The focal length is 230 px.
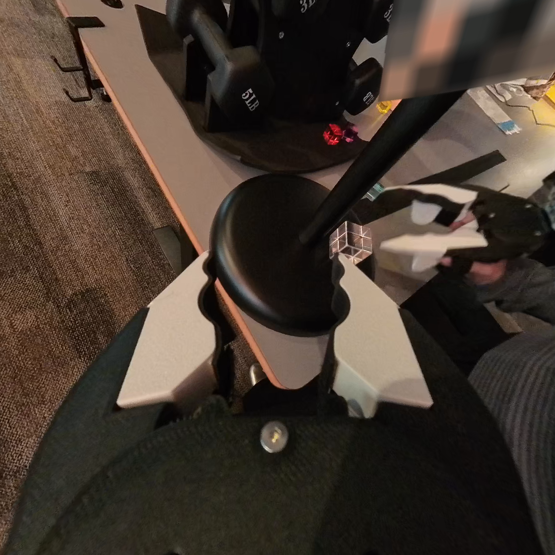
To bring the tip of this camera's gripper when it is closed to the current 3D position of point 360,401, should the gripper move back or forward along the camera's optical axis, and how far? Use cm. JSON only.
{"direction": "back", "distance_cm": 8.5}

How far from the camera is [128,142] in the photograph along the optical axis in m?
1.117

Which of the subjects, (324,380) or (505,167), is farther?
(505,167)

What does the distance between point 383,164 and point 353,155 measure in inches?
12.67

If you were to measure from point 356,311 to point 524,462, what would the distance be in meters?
0.198

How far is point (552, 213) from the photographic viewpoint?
0.236 metres

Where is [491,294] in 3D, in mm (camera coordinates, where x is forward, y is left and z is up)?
(306, -281, -23)

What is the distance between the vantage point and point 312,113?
447 mm

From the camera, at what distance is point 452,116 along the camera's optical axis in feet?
2.555

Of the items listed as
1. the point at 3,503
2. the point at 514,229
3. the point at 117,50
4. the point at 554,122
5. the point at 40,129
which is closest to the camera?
the point at 514,229

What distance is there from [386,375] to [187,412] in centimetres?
5.7

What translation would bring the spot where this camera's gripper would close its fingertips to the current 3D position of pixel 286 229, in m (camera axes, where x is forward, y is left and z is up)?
(0.154, -0.012, 0.047)

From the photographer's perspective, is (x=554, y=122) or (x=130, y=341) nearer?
(x=130, y=341)

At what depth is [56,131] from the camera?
101.5cm

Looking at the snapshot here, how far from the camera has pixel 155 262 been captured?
94.6 centimetres

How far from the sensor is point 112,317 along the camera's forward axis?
2.702ft

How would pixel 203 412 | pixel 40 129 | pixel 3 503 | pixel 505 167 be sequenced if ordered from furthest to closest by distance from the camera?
pixel 40 129 > pixel 505 167 > pixel 3 503 > pixel 203 412

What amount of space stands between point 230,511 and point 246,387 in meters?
0.936

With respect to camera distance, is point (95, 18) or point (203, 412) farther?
point (95, 18)

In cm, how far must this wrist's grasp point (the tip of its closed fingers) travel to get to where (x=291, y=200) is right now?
20.1

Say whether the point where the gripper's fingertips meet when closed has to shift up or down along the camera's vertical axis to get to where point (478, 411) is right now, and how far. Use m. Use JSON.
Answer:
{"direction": "down", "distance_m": 0.049}

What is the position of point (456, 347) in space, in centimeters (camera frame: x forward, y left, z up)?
(34.5, -26.5, -10.4)

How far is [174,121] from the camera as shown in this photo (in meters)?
0.353

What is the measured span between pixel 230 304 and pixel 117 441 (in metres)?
0.236

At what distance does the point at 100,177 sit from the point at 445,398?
1.325m

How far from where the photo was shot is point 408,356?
7.2 cm

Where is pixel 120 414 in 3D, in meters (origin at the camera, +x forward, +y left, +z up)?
(0.057, 0.039, -0.034)
